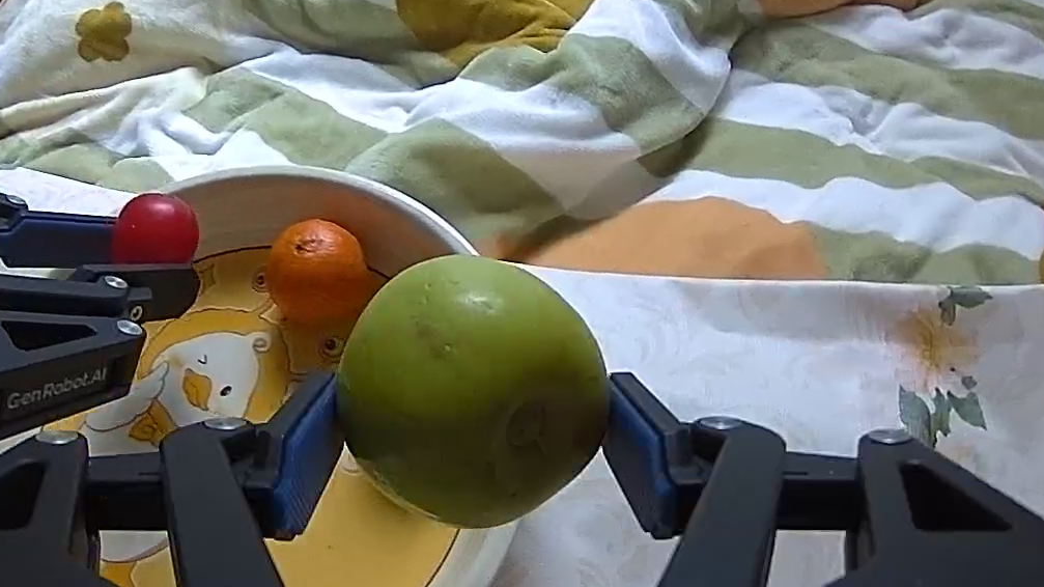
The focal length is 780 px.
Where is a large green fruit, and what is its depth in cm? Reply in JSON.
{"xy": [473, 392], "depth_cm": 11.2}
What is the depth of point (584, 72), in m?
0.499
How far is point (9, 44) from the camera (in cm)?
66.8
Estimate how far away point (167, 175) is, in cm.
57.0
